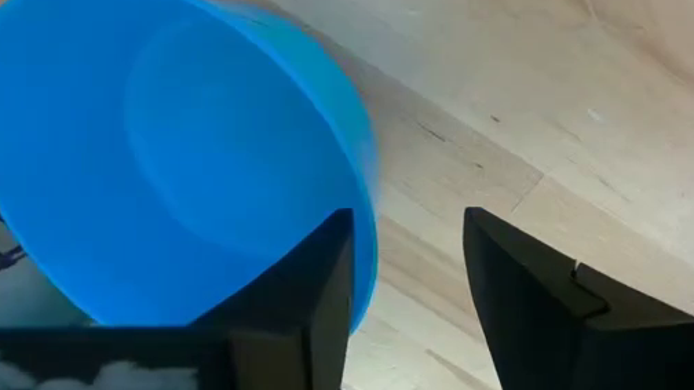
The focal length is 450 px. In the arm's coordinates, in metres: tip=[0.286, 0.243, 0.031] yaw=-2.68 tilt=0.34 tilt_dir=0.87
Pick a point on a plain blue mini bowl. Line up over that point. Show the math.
Plain blue mini bowl: at (159, 172)
Spot straight below the gripper: (449, 164)
Offset right in the picture ~ -0.108 m
Offset up in the picture ~ -0.015 m
Picture right, in the arm's axes = (cos(yaw), sin(yaw)) = (cos(-2.68), sin(-2.68)) = (-0.895, -0.445)
Picture up, in the arm's axes = (-sin(yaw), cos(yaw)) = (0.445, -0.895)
Move = offset right * picture right + offset up * picture up = -0.108 * (-0.895, -0.445) + (-0.015) * (0.445, -0.895) = (0.090, 0.061) m
Goal = tip + move = (0.286, 0.243) + (0.090, 0.061) = (0.376, 0.304) m
Length of the move = sqrt(0.090**2 + 0.061**2) = 0.109 m
Already lined up (within 0.02 m)? 0.109 >= 0.02, so no
